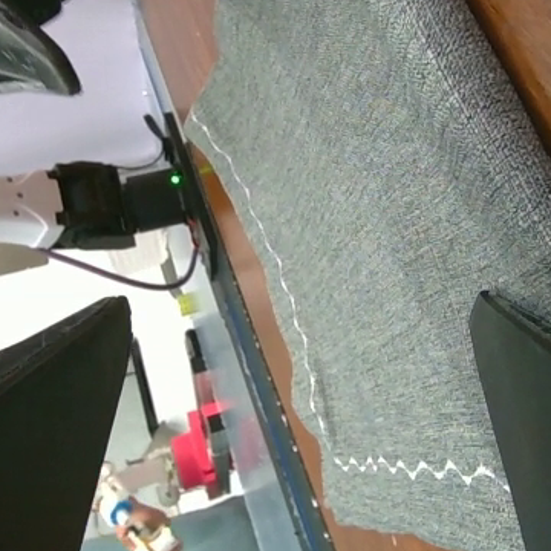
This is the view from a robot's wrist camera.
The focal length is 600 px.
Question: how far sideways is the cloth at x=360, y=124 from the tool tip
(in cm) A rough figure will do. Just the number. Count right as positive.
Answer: +2

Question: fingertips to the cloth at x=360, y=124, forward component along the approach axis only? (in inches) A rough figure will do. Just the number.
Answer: 3

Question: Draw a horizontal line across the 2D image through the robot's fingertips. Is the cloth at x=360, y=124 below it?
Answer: no

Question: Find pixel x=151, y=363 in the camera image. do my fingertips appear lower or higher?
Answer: higher

